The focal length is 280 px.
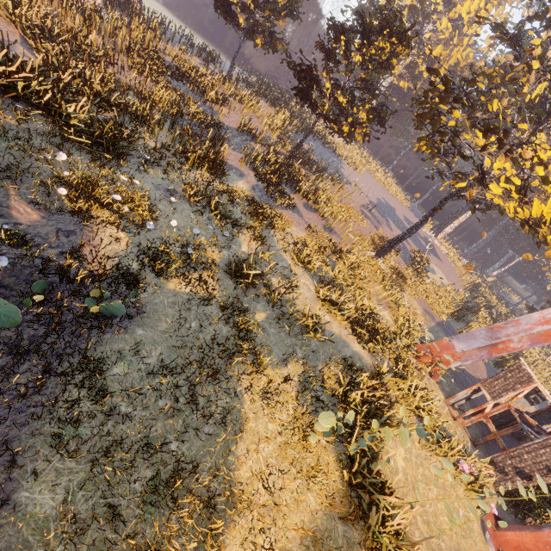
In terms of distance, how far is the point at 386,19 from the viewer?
17.2 metres

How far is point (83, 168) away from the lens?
952 centimetres

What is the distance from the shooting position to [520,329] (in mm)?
13820

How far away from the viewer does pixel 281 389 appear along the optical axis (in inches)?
330

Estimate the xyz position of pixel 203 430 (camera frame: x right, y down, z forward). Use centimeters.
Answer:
(-171, 369, 654)

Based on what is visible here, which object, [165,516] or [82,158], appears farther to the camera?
[82,158]

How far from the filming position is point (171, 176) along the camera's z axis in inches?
505

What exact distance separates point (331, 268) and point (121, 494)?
13940mm

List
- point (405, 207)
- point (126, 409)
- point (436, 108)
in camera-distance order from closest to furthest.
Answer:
point (126, 409) → point (436, 108) → point (405, 207)

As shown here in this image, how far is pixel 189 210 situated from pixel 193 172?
10.9 ft

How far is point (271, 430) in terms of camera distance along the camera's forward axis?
7.27 m

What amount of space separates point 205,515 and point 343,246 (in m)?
16.6

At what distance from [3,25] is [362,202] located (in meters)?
28.7

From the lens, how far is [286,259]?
13.9 m

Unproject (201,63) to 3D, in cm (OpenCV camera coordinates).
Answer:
(-775, -2207, 2866)

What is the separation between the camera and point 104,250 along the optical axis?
8.14 meters

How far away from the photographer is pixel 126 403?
6.24 m

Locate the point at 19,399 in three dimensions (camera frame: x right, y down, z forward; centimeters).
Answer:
(-474, 230, 510)

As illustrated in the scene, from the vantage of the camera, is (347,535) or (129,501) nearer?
(129,501)

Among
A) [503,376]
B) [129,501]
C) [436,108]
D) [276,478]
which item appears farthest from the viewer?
[436,108]

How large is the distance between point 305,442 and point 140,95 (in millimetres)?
20213

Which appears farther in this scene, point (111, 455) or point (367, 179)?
point (367, 179)

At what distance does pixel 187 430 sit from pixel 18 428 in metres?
3.08
